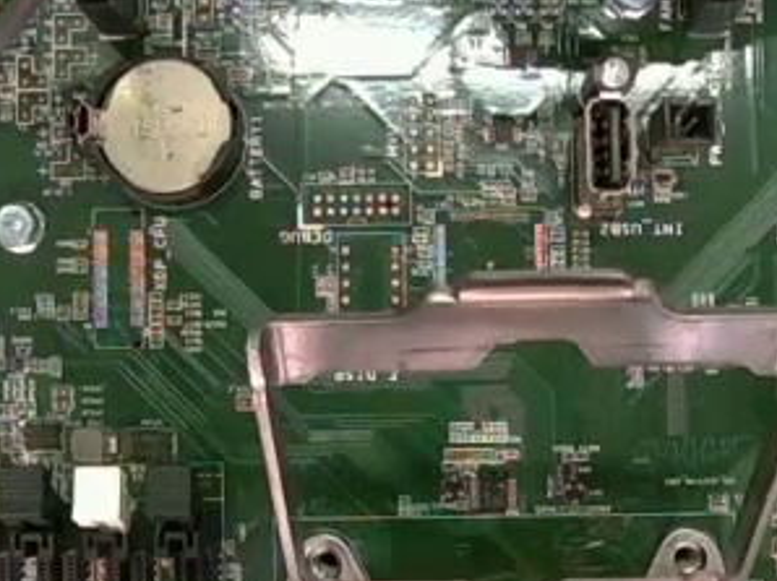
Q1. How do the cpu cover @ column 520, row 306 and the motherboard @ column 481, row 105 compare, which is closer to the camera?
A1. The cpu cover.

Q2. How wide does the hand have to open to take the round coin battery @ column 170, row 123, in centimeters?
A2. Somewhere near 2.3 centimeters.

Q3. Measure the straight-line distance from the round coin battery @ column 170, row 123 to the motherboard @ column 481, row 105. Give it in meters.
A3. roughly 0.047 meters

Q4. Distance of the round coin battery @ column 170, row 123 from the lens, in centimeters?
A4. It's about 15.3 centimeters away.

